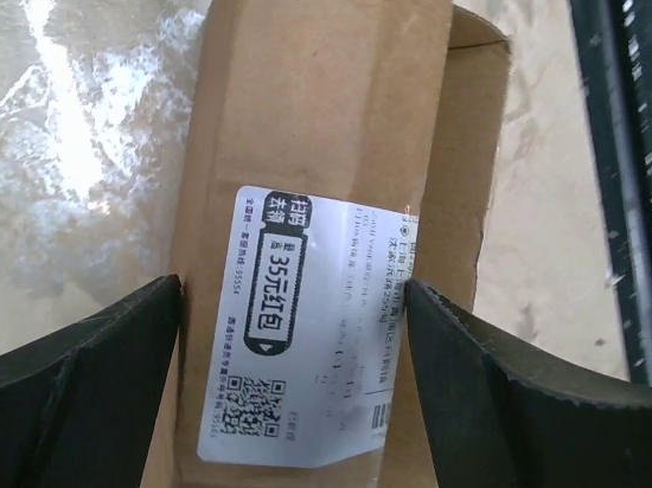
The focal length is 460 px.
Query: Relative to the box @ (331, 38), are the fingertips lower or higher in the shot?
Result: lower
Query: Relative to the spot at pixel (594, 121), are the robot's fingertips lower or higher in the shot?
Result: lower
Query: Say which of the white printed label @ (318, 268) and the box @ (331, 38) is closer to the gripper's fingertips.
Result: the white printed label
